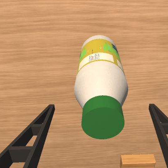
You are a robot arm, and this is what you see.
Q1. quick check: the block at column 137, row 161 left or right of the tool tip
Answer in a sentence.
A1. To reach the block at column 137, row 161, the hand has to go right.

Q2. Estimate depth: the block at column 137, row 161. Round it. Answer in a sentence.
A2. The distance between the camera and the block at column 137, row 161 comes out to 13 in.

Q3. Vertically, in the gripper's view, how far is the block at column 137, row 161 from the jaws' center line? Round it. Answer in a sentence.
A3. Viewed through the wrist-mounted camera, the block at column 137, row 161 is displaced vertically from the gripper's boresight by 8 in down.

